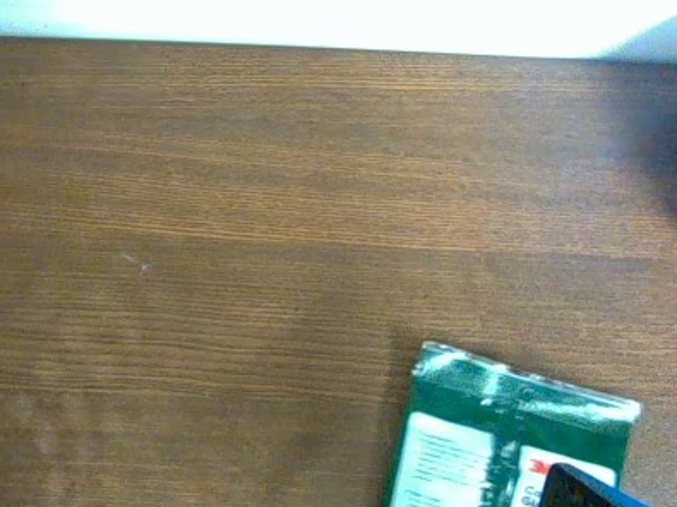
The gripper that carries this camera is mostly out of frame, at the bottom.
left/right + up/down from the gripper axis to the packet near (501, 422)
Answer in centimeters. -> right: 14.2; down: 14.3
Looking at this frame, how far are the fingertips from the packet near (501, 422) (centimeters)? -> 28.6
